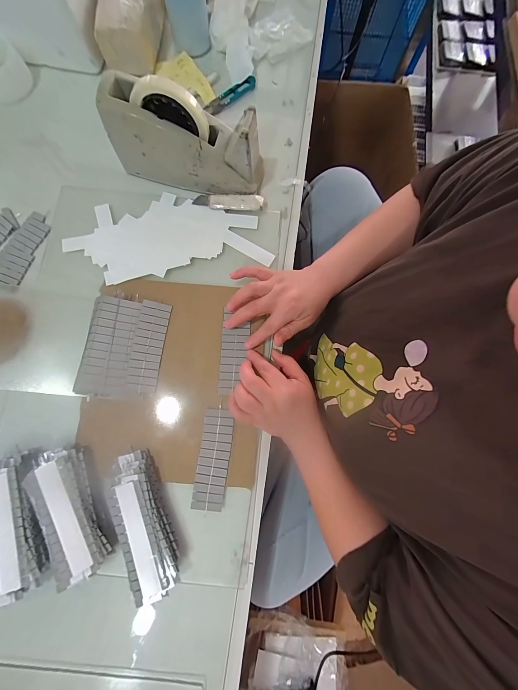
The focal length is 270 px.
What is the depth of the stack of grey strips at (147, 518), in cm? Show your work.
Endpoints: (124, 454), (161, 598)
Actual size ≈ 18.2 cm
Size in pixels = √((161 - 124)² + (598 - 454)²) = 149 px
Depth = focal length × actual size / size in pixels = 270 × 18.2 / 149 = 33.0 cm
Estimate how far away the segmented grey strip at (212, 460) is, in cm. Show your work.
Endpoints: (220, 408), (206, 511)
Actual size ≈ 13.7 cm
Size in pixels = √((220 - 206)² + (511 - 408)²) = 104 px
Depth = focal length × actual size / size in pixels = 270 × 13.7 / 104 = 35.6 cm
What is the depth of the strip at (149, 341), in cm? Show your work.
Endpoints: (156, 302), (137, 395)
Actual size ≈ 13.1 cm
Size in pixels = √((156 - 137)² + (395 - 302)²) = 95 px
Depth = focal length × actual size / size in pixels = 270 × 13.1 / 95 = 37.2 cm
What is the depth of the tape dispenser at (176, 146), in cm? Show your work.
Endpoints: (98, 113), (260, 152)
Actual size ≈ 23.2 cm
Size in pixels = √((260 - 98)² + (152 - 113)²) = 167 px
Depth = focal length × actual size / size in pixels = 270 × 23.2 / 167 = 37.5 cm
